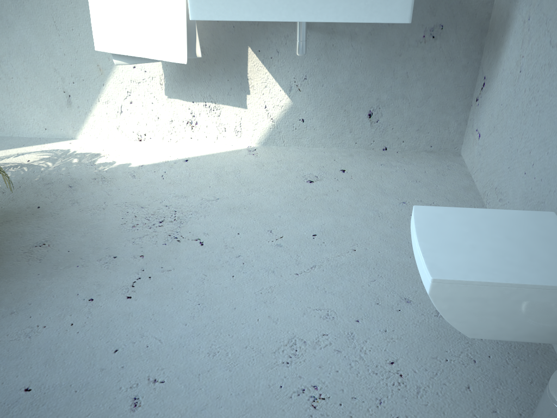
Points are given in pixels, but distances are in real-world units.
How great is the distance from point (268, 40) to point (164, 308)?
4.24 ft

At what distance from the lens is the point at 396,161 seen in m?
2.30

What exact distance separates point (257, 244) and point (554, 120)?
1031 millimetres

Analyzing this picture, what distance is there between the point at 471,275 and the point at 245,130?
5.27 feet

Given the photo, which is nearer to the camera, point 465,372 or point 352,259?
point 465,372

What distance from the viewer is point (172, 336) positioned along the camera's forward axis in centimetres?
140

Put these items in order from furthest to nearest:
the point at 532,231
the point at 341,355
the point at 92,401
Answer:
the point at 341,355 > the point at 92,401 > the point at 532,231

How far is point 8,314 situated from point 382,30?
1794 millimetres

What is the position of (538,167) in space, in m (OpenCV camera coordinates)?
(0.81, -0.13, 1.51)

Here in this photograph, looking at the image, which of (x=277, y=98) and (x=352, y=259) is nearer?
(x=352, y=259)

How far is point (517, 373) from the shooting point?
1.29 meters

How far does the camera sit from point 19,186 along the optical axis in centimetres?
213

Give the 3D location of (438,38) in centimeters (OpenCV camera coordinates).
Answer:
(69, -74, 209)

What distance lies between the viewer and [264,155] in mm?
2367

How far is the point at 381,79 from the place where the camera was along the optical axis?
87.1 inches

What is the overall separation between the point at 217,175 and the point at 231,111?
369mm

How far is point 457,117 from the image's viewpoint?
7.46 feet

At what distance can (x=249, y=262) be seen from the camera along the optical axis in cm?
168

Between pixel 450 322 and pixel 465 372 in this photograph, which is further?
pixel 465 372

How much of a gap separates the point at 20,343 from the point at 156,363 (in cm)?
41

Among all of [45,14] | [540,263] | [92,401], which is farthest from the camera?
[45,14]

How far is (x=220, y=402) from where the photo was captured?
4.01 ft

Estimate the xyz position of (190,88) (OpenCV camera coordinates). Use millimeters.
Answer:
(-424, -581, 2327)
